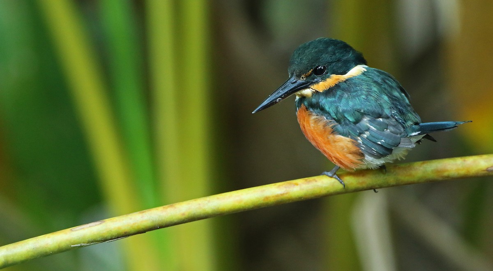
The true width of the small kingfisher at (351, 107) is 5.0 centimeters.
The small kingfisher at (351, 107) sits 27.9 centimeters from the camera.
